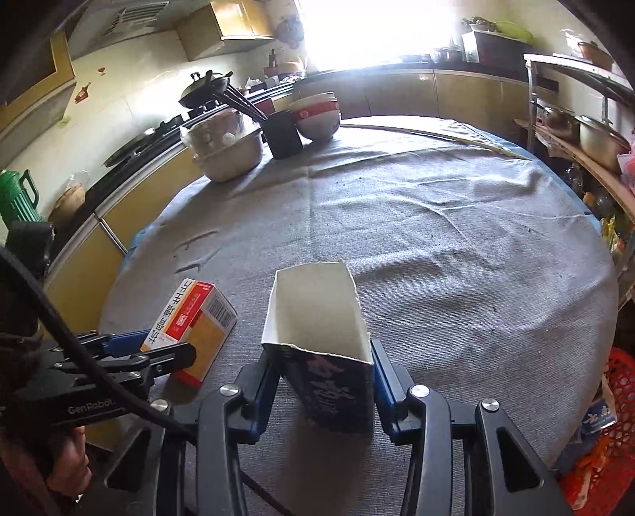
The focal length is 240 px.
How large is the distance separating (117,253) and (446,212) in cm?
72.0

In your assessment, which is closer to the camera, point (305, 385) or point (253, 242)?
point (305, 385)

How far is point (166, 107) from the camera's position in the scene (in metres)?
0.927

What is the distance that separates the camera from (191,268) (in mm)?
298

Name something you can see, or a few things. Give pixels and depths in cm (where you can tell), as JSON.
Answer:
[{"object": "red basket", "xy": [611, 449]}, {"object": "dark blue toothpaste box", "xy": [326, 357], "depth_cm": 7.9}]

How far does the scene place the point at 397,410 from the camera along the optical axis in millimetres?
71

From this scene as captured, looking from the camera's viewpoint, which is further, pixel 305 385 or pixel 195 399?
pixel 195 399

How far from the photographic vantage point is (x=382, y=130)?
487mm

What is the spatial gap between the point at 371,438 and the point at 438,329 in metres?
0.090

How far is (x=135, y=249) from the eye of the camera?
1.363 ft

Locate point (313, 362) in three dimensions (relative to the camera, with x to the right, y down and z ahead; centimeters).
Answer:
(-0.3, 2.9, 8.3)

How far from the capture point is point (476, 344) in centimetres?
14.4

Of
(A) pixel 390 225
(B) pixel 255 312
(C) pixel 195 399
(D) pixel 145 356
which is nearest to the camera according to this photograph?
(D) pixel 145 356

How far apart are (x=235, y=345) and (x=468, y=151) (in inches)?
18.19

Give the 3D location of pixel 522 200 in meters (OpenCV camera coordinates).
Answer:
(0.261, -0.103, 0.223)

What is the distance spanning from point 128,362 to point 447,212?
0.315m

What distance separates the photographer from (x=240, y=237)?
312mm

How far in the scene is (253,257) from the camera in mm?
274
